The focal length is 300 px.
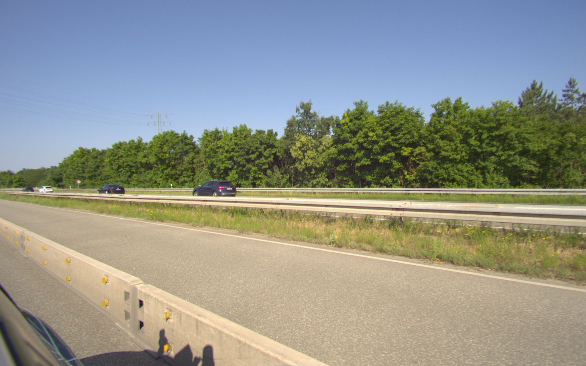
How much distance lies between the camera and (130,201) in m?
17.8

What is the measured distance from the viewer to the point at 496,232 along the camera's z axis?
5.90 meters

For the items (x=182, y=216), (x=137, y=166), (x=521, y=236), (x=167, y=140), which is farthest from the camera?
(x=137, y=166)

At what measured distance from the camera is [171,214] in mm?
12362

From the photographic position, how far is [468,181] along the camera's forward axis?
2228cm

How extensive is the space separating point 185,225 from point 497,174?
69.9 ft

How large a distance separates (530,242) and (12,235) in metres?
11.3

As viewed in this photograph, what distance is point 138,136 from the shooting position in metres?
58.1

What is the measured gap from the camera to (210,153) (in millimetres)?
42083

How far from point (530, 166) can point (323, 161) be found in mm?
16049

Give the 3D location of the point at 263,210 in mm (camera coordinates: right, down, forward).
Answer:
(-940, 1081, 11643)

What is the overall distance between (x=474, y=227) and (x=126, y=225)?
36.5ft

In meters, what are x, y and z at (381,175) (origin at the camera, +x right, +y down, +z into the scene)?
(8.20, -0.53, 26.95)

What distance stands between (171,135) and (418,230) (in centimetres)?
4989

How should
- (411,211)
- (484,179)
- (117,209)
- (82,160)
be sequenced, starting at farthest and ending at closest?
(82,160) > (484,179) > (117,209) > (411,211)

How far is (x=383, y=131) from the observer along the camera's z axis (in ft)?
83.8

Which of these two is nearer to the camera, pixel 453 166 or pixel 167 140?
pixel 453 166

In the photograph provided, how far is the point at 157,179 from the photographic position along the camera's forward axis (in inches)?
2045

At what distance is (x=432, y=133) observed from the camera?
2594 cm

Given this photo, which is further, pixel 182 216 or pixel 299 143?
pixel 299 143

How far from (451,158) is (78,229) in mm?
23342

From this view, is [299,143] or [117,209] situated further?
[299,143]

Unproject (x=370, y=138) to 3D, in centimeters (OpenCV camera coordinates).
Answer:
(666, -346, 2474)
